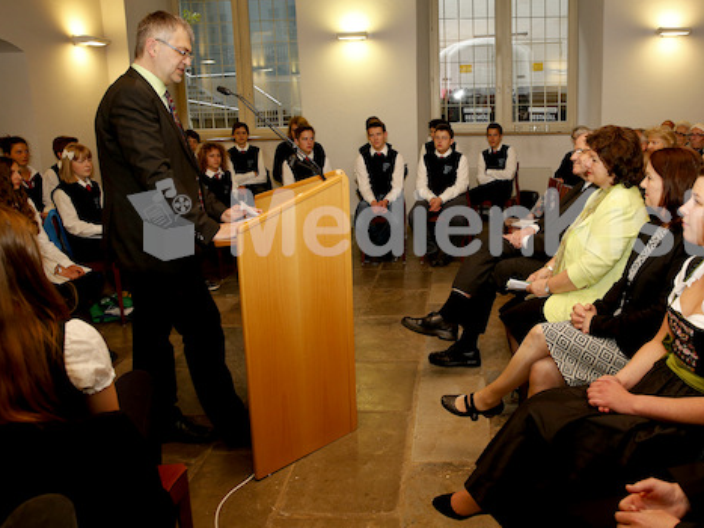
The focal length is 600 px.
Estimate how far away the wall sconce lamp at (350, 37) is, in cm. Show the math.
Edges: (336, 37), (368, 36)
Physical size: about 36.4 cm
Size in the image = sqrt((368 - 336)^2 + (37 - 36)^2) = 32 px
Distance from the camera = focal length * physical size / size in the image = 600 * 36.4 / 32 = 682.5 cm
